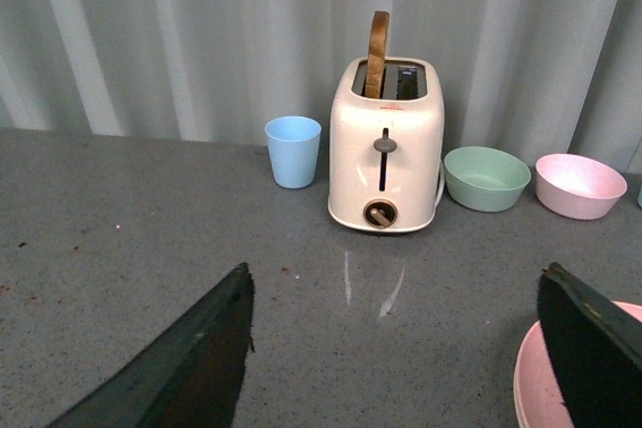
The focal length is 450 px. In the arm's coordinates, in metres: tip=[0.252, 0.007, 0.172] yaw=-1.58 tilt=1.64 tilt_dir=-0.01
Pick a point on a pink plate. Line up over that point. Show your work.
Pink plate: at (546, 394)
Where the gripper would land: below the picture
Offset right in the picture ≈ 0.159 m
Offset up in the picture ≈ 0.173 m
Picture right, in the arm's axes = (cos(yaw), sin(yaw)) = (cos(-1.58), sin(-1.58)) = (-0.009, -1.000)
Picture up, in the arm's axes = (-sin(yaw), cos(yaw)) = (1.000, -0.009)
Move = offset right × picture right + offset up × picture up = 0.159 × (-0.009, -1.000) + 0.173 × (1.000, -0.009) = (0.172, -0.161) m
Target = tip + move = (0.252, 0.007) + (0.172, -0.161) = (0.424, -0.154) m
Distance to move = √(0.172² + (-0.161)²) = 0.236 m
Already lined up (within 0.02 m)? 0.236 ≥ 0.02, so no
